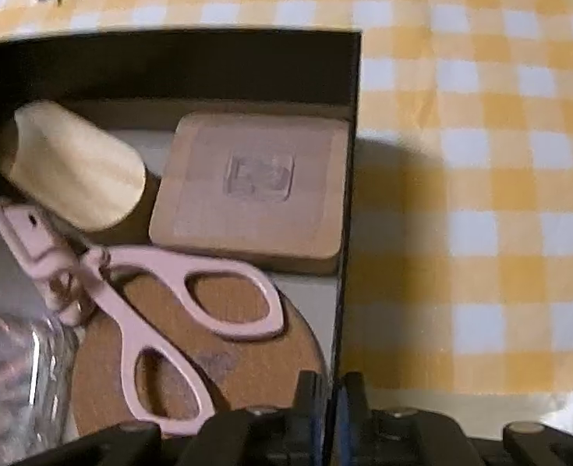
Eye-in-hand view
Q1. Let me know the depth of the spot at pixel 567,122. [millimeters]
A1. 243 mm

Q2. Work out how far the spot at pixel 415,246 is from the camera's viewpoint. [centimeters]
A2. 22.8 cm

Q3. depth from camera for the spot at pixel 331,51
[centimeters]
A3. 20.1 cm

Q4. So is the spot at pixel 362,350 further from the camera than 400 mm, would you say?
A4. no

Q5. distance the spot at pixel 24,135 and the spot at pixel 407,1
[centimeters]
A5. 19.8 cm

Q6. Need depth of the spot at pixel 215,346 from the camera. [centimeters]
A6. 21.1 cm

